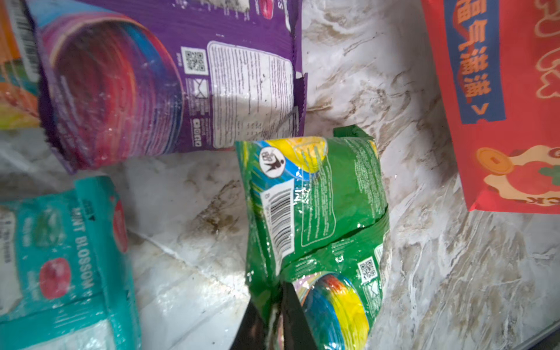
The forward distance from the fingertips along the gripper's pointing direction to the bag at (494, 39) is 10.1cm.
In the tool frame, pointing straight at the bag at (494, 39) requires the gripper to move up.
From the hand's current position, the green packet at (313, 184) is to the right.
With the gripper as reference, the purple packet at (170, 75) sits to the left.
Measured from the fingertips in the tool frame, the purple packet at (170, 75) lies 5.2cm left, 8.8cm up and 4.5cm forward.
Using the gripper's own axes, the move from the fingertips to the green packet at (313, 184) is 1.7cm right, 4.7cm up and 1.7cm forward.
